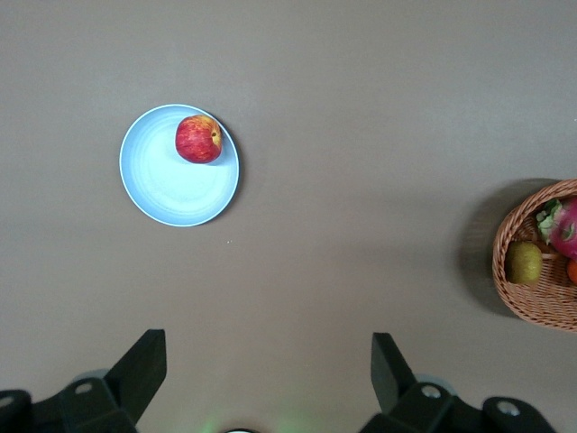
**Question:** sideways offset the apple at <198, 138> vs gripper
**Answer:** left by 12.6 cm

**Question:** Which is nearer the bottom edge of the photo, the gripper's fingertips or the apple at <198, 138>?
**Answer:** the gripper's fingertips

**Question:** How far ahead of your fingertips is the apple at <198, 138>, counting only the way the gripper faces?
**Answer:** 36.1 cm

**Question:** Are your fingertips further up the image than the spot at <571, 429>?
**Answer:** yes

